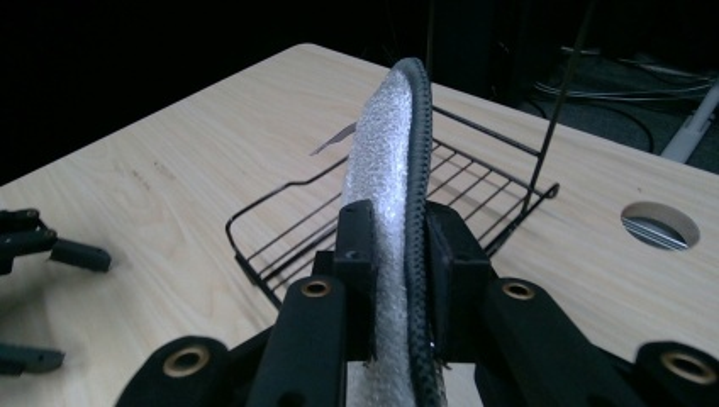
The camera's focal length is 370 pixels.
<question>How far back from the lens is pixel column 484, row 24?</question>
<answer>45.9 inches.</answer>
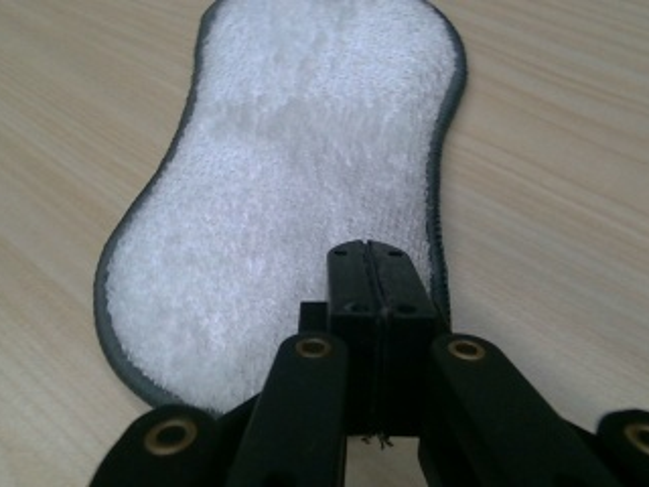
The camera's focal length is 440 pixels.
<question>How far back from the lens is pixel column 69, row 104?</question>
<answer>6.8 inches.</answer>
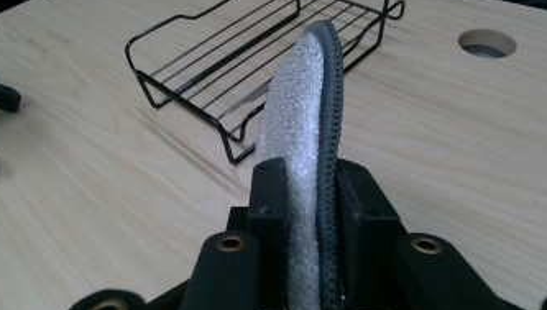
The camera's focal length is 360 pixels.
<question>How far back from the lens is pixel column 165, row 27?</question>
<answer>16.4 inches.</answer>
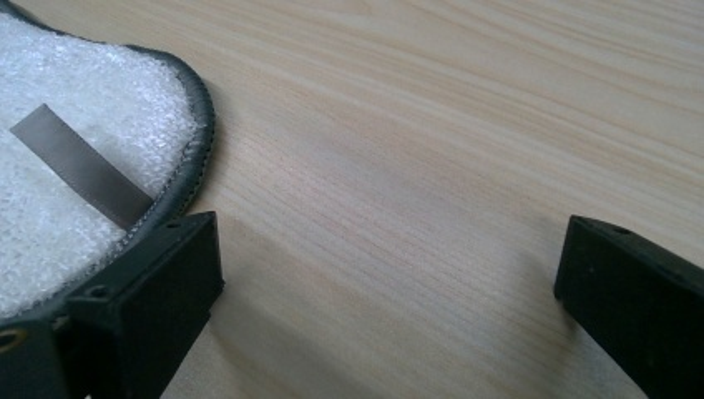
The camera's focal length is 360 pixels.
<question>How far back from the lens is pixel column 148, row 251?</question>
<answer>2.5 inches.</answer>
